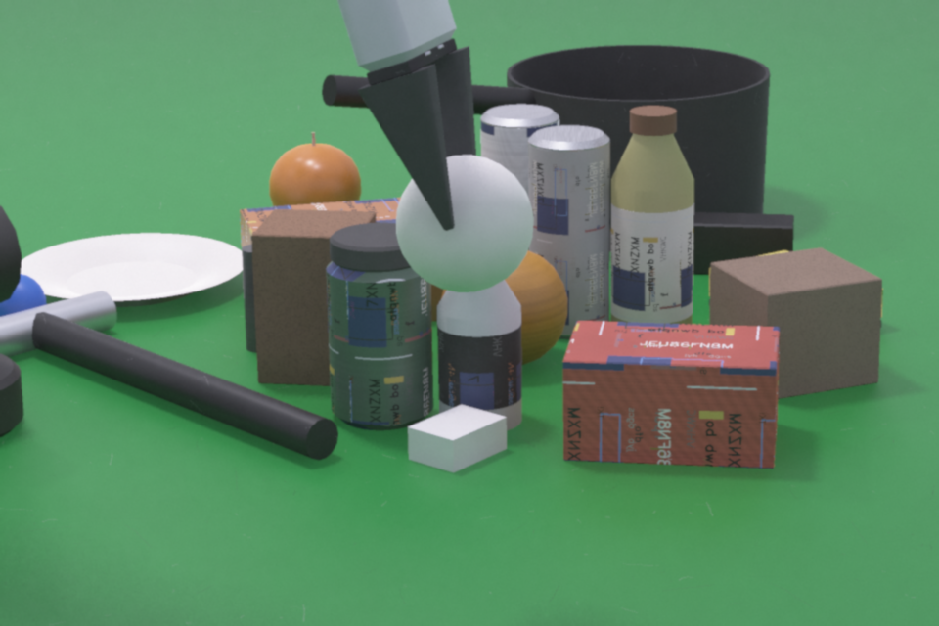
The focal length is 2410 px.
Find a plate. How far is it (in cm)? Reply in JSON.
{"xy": [134, 267], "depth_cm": 174.6}
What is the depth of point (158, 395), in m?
1.479
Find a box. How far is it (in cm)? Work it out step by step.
Location: (671, 394)
Opposite edges: (563, 391), (776, 397)
Size in pixels = √((776 - 563)² + (397 - 391)²) = 213 px
Physical size ≈ 12.0 cm
Distance from the camera = focal length × physical size / size in pixels = 2410 × 12.0 / 213 = 135.8 cm
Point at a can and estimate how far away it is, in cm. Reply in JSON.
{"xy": [573, 215], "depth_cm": 155.8}
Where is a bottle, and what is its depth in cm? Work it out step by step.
Location: (652, 224)
Opposite edges: (611, 214), (692, 214)
Size in pixels = 692 - 611 = 81 px
Physical size ≈ 5.2 cm
Distance from the camera = focal length × physical size / size in pixels = 2410 × 5.2 / 81 = 154.7 cm
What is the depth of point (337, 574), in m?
1.236
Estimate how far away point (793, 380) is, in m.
1.474
